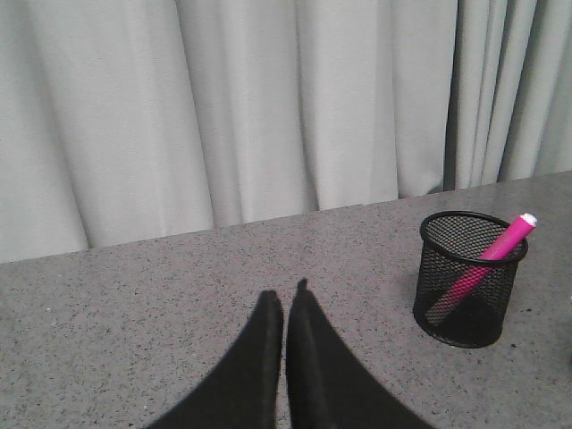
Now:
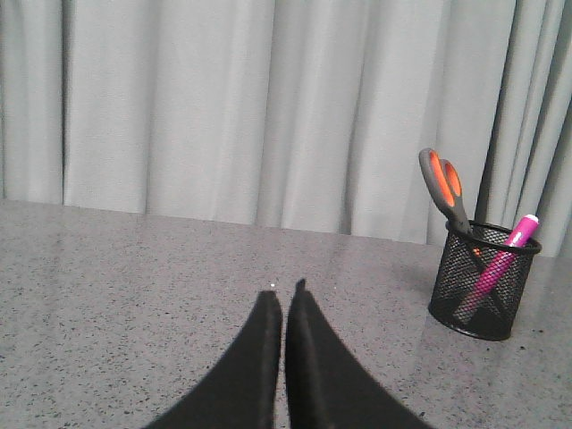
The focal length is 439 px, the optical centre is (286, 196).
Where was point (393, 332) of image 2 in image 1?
[380, 366]
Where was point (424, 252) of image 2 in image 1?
[399, 214]
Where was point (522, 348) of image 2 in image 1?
[513, 346]
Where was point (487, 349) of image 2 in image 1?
[478, 361]
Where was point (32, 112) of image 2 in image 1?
out of view
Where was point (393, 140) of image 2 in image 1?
[347, 102]
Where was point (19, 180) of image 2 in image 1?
out of view
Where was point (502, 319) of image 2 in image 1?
[490, 324]
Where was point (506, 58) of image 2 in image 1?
out of view
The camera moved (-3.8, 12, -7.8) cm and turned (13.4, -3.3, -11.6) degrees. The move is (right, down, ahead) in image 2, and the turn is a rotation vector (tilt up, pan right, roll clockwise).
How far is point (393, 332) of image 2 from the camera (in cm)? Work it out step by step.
In image 1: (380, 366)
Lens distortion: small
With the camera's turn undone = (380, 366) rotated by (-13.4, 3.3, 11.6) degrees = (368, 523)
Disparity in y = 523 - 332 = 191 px
Pixels from centre = 523 - 196 = 327 px
Depth = (focal length * move down - pixels from centre * move ahead) / disparity = (439 * 12 - 327 * (-7.8)) / 191 = (5268 - (-2550.6)) / 191 = 7818.6 / 191 = 40.9 cm
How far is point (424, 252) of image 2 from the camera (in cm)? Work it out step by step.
In image 1: (399, 214)
Lens distortion: small
With the camera's turn undone = (399, 214) rotated by (-13.4, 3.3, 11.6) degrees = (415, 347)
Disparity in y = 347 - 252 = 95 px
Pixels from centre = 347 - 196 = 151 px
Depth = (focal length * move down - pixels from centre * move ahead) / disparity = (439 * 12 - 151 * (-7.8)) / 95 = (5268 - (-1177.8)) / 95 = 6445.8 / 95 = 67.9 cm
